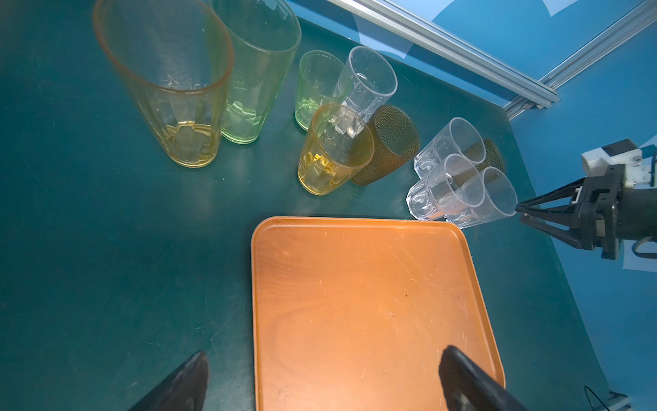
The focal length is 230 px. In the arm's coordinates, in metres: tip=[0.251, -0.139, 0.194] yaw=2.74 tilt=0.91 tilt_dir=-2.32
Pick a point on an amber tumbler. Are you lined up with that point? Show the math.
Amber tumbler: pixel (395, 134)
Spot straight below the gripper: (255, 338)
Error right in the image ≈ 0.140 m
Error up in the image ≈ 0.222 m
Image right, in the arm's axes = (cos(yaw), sin(yaw)) = (cos(2.74), sin(2.74)) = (-0.920, 0.391)
Image up, in the arm's axes = (-sin(yaw), cos(yaw)) = (-0.391, -0.920)
Move = error right · image right + error up · image up = 0.140 · (-0.920, 0.391) + 0.222 · (-0.391, -0.920) = (-0.216, -0.149) m
Goal = tip + move = (0.251, -0.139) + (-0.216, -0.149) = (0.035, -0.288) m
Distance to move = √((-0.216)² + (-0.149)²) = 0.262 m
Lined up (within 0.02 m)? 0.262 ≥ 0.02, so no
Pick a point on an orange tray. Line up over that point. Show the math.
Orange tray: pixel (368, 293)
Spot straight below the gripper: (255, 338)
Error right in the image ≈ 0.148 m
Error up in the image ≈ 0.048 m
Image right, in the arm's axes = (cos(yaw), sin(yaw)) = (cos(2.74), sin(2.74)) = (-0.920, 0.391)
Image up, in the arm's axes = (-sin(yaw), cos(yaw)) = (-0.391, -0.920)
Move = error right · image right + error up · image up = 0.148 · (-0.920, 0.391) + 0.048 · (-0.391, -0.920) = (-0.155, 0.014) m
Goal = tip + move = (0.251, -0.139) + (-0.155, 0.014) = (0.096, -0.125) m
Distance to move = √((-0.155)² + 0.014²) = 0.156 m
Lined up already (within 0.02 m)? 0.156 ≥ 0.02, so no
